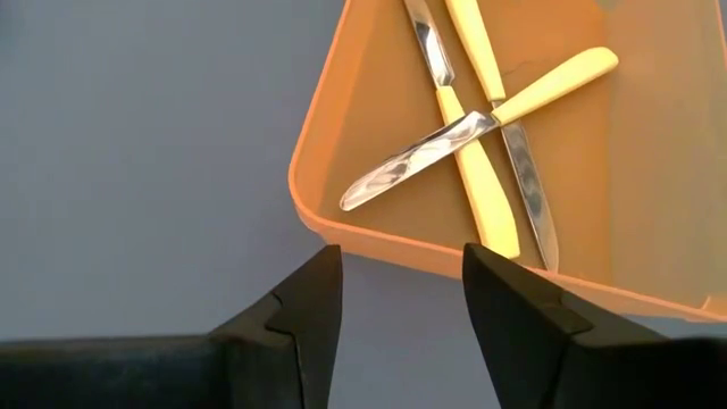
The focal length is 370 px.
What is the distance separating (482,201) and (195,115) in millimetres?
172

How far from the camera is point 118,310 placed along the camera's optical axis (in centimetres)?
17.5

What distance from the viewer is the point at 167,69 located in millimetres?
225

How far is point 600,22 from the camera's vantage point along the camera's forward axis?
0.27 m

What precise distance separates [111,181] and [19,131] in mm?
62

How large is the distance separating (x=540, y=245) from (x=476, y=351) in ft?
0.22

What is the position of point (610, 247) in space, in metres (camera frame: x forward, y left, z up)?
(0.208, -0.142, -0.025)

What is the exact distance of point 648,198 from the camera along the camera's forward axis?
7.68 inches

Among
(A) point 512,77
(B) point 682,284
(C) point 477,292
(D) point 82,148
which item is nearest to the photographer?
(C) point 477,292

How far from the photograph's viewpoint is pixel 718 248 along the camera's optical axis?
0.502 feet

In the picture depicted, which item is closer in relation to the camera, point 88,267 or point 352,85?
point 88,267

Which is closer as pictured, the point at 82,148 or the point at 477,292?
the point at 477,292

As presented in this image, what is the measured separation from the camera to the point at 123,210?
0.19 metres

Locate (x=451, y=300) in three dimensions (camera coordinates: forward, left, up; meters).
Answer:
(0.192, -0.047, -0.051)

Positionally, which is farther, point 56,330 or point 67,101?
point 67,101

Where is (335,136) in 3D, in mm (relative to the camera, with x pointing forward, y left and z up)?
(213, 15, 39)

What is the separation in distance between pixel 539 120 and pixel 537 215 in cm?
6.7

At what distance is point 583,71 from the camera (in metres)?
0.23

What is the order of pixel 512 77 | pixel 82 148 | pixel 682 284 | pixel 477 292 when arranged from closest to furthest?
pixel 477 292 < pixel 682 284 < pixel 82 148 < pixel 512 77

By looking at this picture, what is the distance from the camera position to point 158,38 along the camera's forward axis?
0.763ft

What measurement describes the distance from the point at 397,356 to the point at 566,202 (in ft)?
0.44

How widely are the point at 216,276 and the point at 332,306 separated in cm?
11.9

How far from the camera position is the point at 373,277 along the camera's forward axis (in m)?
0.19
